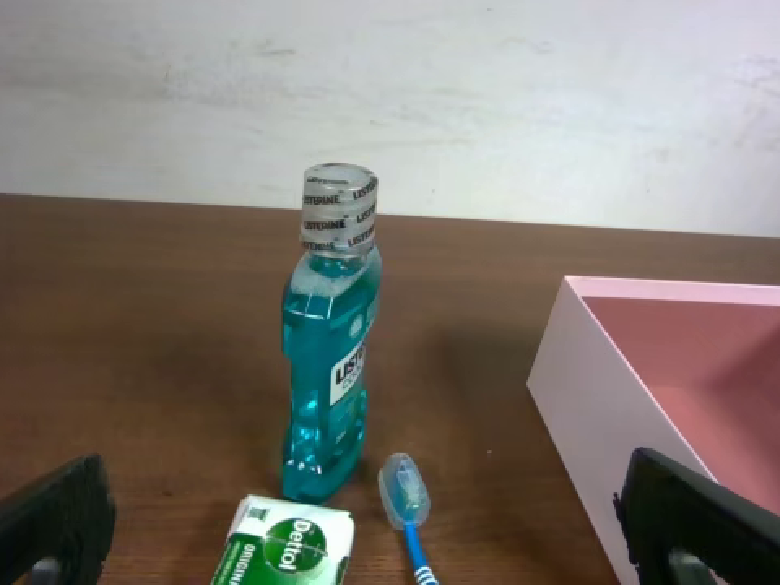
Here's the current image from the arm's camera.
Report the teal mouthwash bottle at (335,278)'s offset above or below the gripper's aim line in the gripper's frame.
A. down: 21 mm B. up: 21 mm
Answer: A. down: 21 mm
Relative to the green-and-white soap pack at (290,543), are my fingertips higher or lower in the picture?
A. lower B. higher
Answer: B. higher
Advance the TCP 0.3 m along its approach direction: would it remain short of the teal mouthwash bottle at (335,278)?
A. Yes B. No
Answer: B. No
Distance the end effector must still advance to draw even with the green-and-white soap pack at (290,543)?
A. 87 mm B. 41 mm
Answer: A. 87 mm
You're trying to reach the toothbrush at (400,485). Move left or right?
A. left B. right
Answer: B. right
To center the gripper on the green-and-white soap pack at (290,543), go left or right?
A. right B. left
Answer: B. left
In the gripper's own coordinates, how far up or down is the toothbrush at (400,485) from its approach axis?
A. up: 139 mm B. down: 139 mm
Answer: B. down: 139 mm
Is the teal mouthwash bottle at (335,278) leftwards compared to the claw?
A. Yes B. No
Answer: A. Yes
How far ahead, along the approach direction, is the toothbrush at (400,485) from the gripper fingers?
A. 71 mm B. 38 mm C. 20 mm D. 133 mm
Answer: D. 133 mm
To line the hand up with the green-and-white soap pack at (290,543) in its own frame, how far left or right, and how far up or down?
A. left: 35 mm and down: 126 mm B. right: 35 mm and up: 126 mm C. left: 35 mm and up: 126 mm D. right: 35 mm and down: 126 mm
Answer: A. left: 35 mm and down: 126 mm
